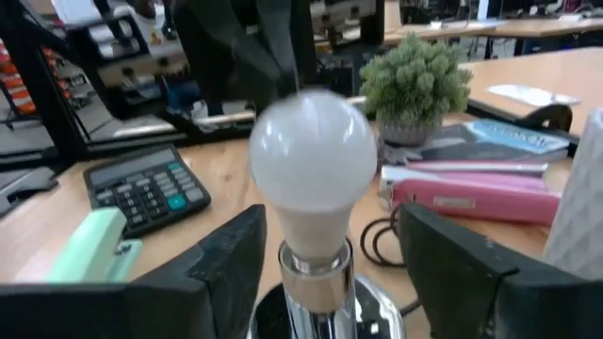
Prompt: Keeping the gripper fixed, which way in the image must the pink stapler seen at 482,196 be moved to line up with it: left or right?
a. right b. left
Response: b. left

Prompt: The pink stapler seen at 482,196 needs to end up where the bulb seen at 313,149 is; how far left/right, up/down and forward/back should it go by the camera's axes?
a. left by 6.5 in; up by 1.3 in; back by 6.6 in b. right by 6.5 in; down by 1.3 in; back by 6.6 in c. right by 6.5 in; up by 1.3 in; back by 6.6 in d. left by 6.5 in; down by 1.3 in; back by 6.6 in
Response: a. left by 6.5 in; up by 1.3 in; back by 6.6 in

